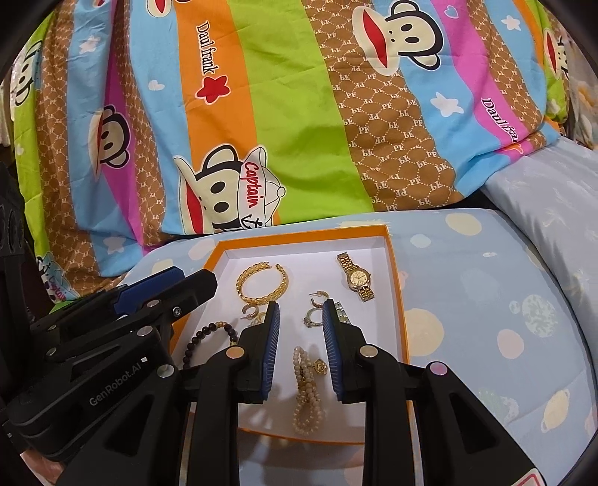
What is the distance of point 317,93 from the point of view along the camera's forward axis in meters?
0.325

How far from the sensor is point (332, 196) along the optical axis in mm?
359

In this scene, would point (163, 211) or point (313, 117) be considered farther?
point (163, 211)

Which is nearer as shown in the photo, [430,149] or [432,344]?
[432,344]

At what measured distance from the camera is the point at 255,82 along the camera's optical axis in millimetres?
342

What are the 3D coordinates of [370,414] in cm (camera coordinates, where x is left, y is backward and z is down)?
(-2.0, -5.3, 4.7)

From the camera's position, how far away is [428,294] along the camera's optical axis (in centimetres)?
18.9

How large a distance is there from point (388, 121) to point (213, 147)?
12.09 inches

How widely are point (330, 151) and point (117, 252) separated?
56.9cm

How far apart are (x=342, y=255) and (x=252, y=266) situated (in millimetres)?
106

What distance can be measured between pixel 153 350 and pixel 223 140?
0.395 meters

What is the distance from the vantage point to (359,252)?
9.92 inches

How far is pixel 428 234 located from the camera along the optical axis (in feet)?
0.812

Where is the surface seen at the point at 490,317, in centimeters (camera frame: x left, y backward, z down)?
(-16.9, -14.7, 5.8)

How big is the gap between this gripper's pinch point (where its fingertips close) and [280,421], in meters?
0.091

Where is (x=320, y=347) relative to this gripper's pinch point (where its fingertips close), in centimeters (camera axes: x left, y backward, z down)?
(-1.6, -5.3, 4.4)

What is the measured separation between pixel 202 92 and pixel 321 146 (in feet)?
0.861

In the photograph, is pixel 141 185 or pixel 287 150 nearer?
pixel 287 150

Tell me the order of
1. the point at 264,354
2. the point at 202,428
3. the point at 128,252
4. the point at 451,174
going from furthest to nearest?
the point at 128,252 > the point at 451,174 > the point at 264,354 > the point at 202,428

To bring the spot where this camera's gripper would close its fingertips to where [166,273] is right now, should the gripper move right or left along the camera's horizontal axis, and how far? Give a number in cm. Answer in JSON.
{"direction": "left", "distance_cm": 9.6}

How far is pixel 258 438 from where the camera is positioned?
0.128 m

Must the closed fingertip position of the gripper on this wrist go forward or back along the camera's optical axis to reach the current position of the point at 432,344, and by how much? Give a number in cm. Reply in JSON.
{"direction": "forward", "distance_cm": 2.4}

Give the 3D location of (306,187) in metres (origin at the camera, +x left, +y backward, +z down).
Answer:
(-0.010, -0.370, -0.105)

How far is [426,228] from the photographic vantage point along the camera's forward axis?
0.257 m

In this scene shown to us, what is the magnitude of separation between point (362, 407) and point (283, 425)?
0.059 metres

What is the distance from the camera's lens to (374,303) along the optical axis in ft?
0.658

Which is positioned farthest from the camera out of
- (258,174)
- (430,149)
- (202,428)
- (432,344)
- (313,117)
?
(258,174)
